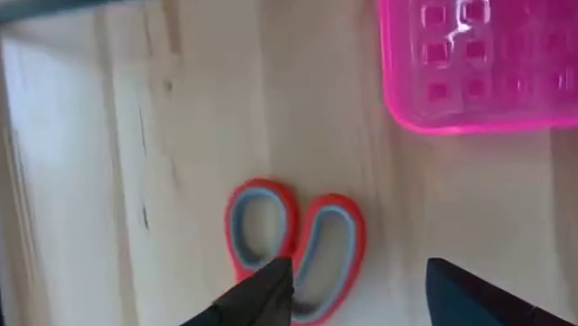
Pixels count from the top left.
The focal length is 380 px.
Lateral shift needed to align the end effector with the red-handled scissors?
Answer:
Left: 1.1 inches.
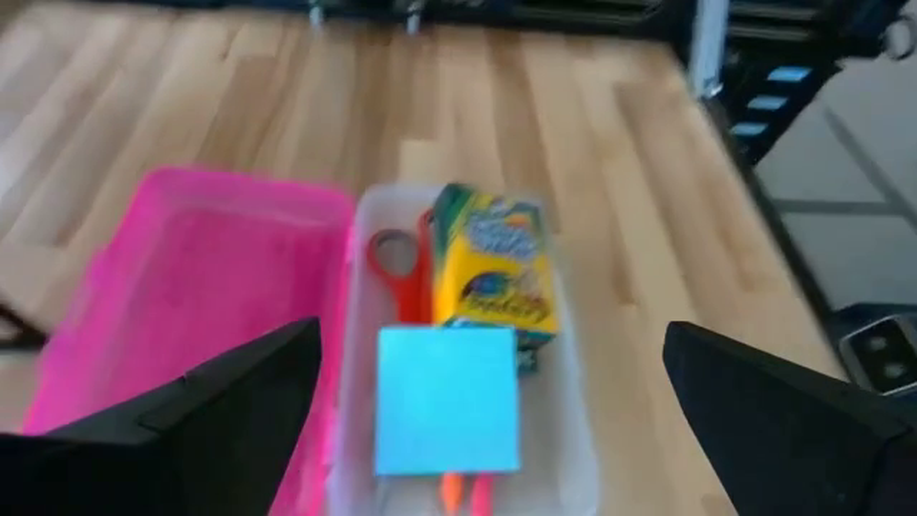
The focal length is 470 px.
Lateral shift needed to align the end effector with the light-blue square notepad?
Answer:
Left: 0.7 inches.
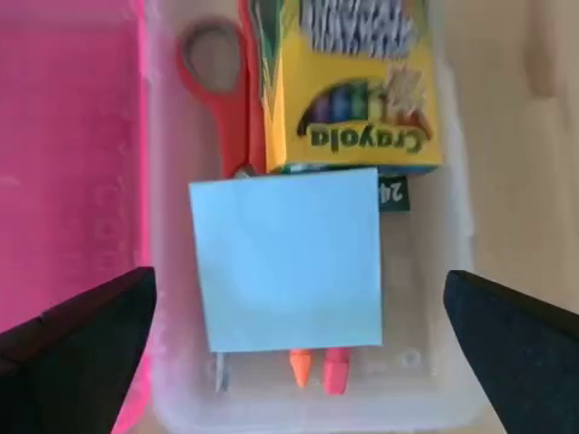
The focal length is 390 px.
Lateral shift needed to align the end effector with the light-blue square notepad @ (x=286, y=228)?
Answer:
Left: 0.2 inches.
